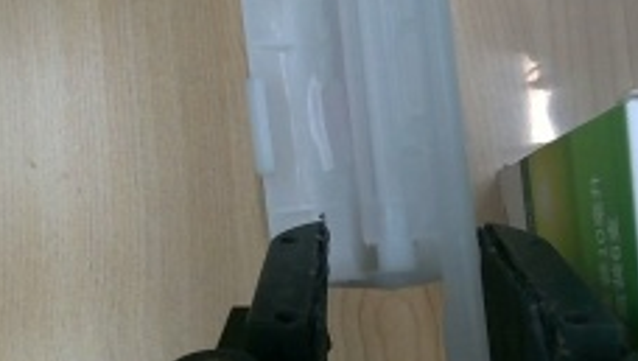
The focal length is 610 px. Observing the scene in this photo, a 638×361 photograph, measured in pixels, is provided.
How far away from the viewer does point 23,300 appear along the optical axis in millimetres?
186

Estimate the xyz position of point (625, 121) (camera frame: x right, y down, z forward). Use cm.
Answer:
(3.9, -0.8, 7.7)

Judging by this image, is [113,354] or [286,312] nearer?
[286,312]

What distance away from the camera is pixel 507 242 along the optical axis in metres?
0.09

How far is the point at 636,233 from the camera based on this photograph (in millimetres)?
76

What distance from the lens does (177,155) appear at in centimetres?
18.3

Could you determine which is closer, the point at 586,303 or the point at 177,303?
the point at 586,303

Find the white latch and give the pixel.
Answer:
(348, 79)

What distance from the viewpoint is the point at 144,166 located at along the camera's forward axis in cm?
18.4

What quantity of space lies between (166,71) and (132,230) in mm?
48

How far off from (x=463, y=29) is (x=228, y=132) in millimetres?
74

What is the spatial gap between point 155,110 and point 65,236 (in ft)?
0.15

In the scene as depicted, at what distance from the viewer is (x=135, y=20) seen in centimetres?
18.9

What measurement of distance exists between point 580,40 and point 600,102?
18 mm

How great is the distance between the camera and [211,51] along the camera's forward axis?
0.606ft

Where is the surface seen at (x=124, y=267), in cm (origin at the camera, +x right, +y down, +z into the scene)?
(-5.8, 2.6, 18.2)

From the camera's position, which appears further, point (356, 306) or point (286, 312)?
point (356, 306)

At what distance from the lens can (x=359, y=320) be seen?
0.17 meters
